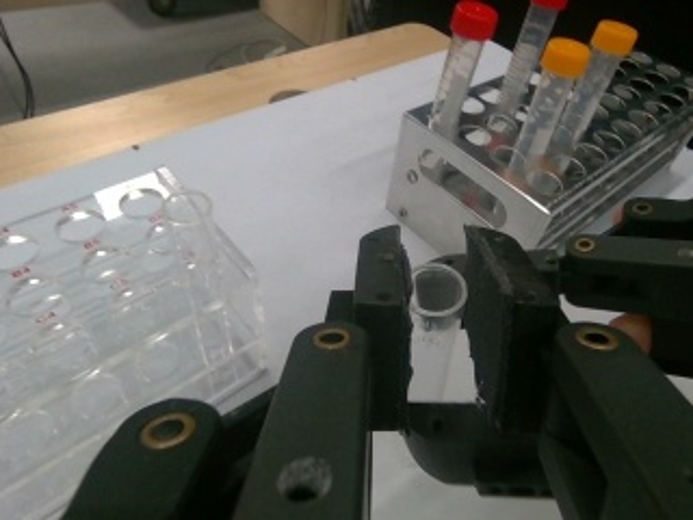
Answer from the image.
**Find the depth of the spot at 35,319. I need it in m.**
0.164 metres

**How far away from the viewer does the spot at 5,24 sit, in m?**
1.864 metres

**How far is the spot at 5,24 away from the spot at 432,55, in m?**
2.052 metres

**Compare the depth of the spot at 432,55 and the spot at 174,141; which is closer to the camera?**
The spot at 174,141

